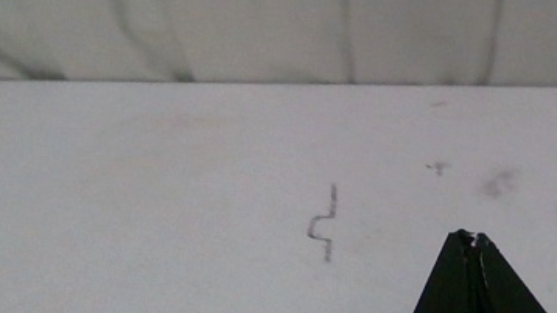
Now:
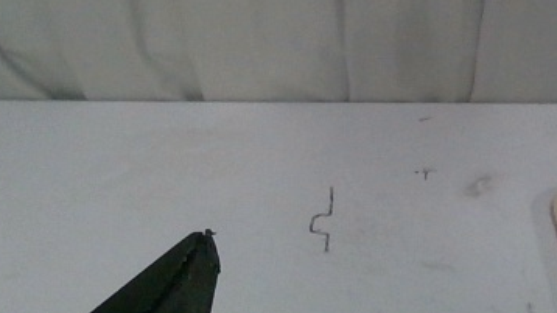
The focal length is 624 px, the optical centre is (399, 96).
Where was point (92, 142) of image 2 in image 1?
[71, 129]
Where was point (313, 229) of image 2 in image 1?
[313, 234]
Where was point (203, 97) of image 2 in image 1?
[192, 77]
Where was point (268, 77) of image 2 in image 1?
[264, 57]
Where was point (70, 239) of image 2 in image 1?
[42, 243]
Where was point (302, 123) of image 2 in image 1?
[302, 109]
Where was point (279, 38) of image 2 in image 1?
[275, 14]
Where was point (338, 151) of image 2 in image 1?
[341, 142]
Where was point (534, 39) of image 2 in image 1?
out of view
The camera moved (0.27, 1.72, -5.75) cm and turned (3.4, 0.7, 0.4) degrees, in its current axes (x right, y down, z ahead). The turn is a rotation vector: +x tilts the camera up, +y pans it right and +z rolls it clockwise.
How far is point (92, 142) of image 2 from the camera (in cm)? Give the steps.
Same point in image 1: (71, 129)
Lens distortion: small
Corrected for the turn = (71, 129) rotated by (-3.4, -0.7, -0.4) degrees = (60, 169)
Parallax in x = 60 − 92 = -32 px
Pixels from centre = 60 − 399 = -339 px
Depth = (focal length × move right − pixels from centre × move ahead) / parallax = (624 × 0.27 − (-339) × (-5.75)) / (-32) = (168.48 − 1949.25) / (-32) = -1780.77 / (-32) = 55.6 cm
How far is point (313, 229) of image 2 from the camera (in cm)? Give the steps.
Same point in image 1: (313, 234)
Lens distortion: small
Corrected for the turn = (313, 234) rotated by (-3.4, -0.7, -0.4) degrees = (305, 274)
Parallax in y = 274 − 229 = 45 px
Pixels from centre = 274 − 96 = 178 px
Depth = (focal length × move down − pixels from centre × move ahead) / parallax = (624 × 1.72 − 178 × (-5.75)) / 45 = (1073.28 − (-1023.5)) / 45 = 2096.78 / 45 = 46.6 cm
